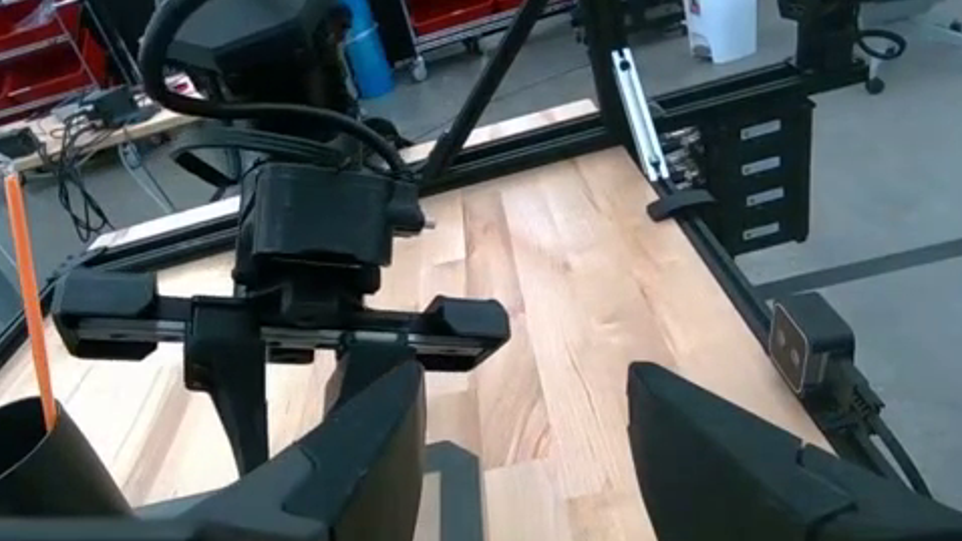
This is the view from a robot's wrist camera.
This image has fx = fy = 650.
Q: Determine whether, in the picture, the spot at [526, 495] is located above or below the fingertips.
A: Below.
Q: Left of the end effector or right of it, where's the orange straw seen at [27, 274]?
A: Left.
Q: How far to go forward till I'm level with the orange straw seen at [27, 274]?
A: 20.2 cm.
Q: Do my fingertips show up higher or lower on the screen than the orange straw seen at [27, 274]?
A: Lower.
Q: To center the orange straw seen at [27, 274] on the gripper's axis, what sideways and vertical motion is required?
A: Left: 22.9 cm; down: 4.8 cm.
